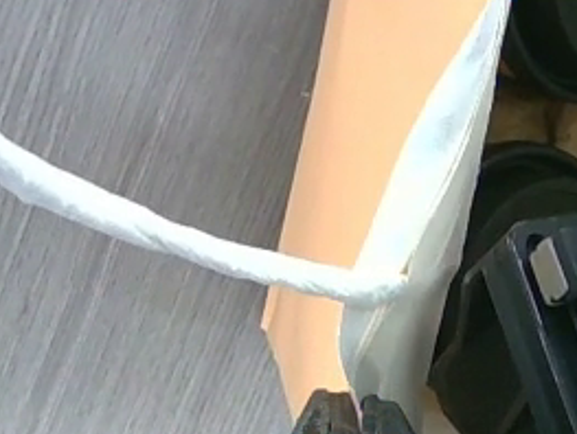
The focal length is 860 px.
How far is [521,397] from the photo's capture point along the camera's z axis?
159mm

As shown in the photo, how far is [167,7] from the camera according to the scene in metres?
0.365

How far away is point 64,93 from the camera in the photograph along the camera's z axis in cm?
36.3

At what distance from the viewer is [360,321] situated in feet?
0.497

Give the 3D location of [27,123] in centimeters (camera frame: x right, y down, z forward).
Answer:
(-10.3, -3.6, 36.2)

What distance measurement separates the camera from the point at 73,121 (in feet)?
1.195

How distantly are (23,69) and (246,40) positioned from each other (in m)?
0.090

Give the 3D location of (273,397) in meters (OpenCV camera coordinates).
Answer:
(-0.007, 0.082, 0.385)

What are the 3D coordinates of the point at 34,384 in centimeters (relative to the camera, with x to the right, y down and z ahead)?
(-10.7, 7.1, 37.0)

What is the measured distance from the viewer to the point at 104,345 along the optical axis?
0.373 m

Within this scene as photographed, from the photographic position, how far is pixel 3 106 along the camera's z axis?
36.0 centimetres

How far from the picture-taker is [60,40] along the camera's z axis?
0.361m

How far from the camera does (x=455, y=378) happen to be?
180mm
